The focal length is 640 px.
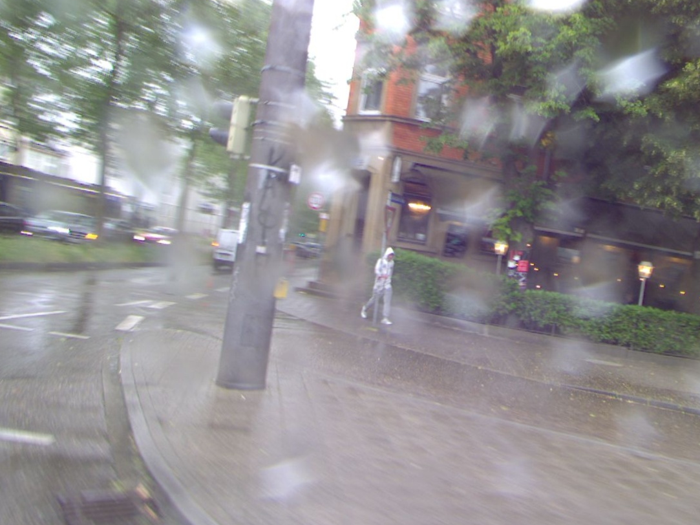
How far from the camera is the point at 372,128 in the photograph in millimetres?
20035

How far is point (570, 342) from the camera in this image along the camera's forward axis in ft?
48.0

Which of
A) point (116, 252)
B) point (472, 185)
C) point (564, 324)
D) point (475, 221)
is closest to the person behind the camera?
point (564, 324)

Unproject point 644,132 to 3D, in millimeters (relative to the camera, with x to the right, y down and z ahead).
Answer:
(6704, -2831, 13857)

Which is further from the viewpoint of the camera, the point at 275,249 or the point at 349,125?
the point at 349,125

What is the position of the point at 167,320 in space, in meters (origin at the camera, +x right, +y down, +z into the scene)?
(-3.03, 0.93, 11.08)

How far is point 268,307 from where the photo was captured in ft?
21.8

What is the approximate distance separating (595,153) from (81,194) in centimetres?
3776

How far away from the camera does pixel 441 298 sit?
637 inches

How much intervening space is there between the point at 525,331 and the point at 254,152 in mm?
10443

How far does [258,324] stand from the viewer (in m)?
6.53

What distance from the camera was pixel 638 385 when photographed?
38.0 feet

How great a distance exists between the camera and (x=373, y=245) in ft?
64.6

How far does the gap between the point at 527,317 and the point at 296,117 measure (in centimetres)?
1017

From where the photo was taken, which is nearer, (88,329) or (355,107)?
(88,329)

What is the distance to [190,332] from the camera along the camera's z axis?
9.85 metres

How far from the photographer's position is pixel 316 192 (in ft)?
71.3

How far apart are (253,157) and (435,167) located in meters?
13.8

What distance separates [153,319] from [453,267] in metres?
7.90

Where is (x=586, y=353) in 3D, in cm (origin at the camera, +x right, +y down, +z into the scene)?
(550, 204, 1439)

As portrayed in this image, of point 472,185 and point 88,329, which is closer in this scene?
point 88,329

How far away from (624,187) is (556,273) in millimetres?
6559

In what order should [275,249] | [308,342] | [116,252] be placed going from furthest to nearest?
[116,252], [308,342], [275,249]
